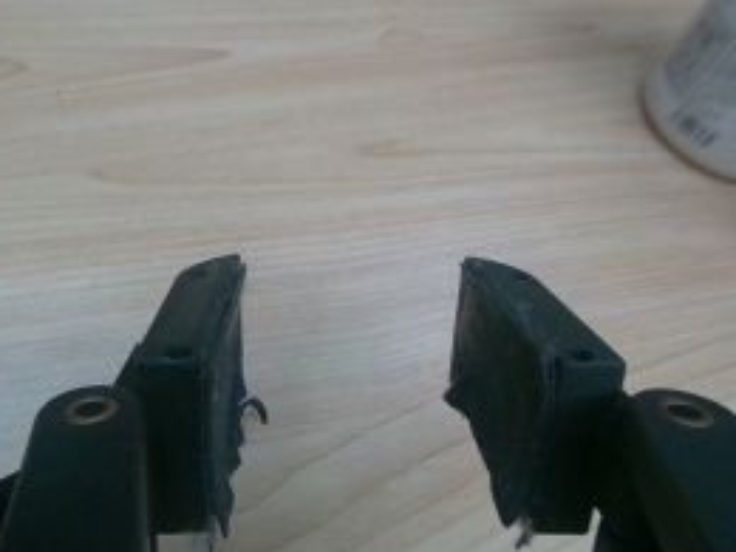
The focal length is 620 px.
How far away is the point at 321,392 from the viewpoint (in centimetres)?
16.9

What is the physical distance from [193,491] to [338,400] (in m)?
0.10

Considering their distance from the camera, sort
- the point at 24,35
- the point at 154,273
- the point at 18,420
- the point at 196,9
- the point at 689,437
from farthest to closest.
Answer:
the point at 196,9, the point at 24,35, the point at 154,273, the point at 18,420, the point at 689,437

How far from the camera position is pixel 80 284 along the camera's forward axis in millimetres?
165

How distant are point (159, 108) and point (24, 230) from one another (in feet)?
0.21

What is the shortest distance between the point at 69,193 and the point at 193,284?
110 millimetres

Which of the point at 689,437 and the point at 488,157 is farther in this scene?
the point at 488,157

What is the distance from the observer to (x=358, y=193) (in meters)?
0.21

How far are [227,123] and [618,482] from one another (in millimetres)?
174

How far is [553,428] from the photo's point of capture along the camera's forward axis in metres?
0.08

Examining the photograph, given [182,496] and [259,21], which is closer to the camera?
[182,496]

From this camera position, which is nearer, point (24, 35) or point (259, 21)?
point (24, 35)

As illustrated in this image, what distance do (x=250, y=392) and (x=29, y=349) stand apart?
0.06 meters

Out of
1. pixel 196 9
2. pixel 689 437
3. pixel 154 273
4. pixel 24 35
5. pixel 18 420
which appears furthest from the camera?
pixel 196 9

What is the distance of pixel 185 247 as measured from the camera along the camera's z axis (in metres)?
0.18

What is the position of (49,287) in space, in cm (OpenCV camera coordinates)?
(-8.8, 0.3, 16.1)

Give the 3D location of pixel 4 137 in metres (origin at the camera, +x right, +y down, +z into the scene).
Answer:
(-0.114, -0.044, 0.182)

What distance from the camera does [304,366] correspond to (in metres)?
0.17

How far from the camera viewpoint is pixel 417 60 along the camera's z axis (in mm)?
255

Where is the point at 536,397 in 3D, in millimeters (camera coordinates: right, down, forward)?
(21, 16, 81)

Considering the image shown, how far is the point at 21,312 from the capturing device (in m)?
0.16

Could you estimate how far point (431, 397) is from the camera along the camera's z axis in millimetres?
177

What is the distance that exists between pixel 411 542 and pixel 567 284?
0.10 meters
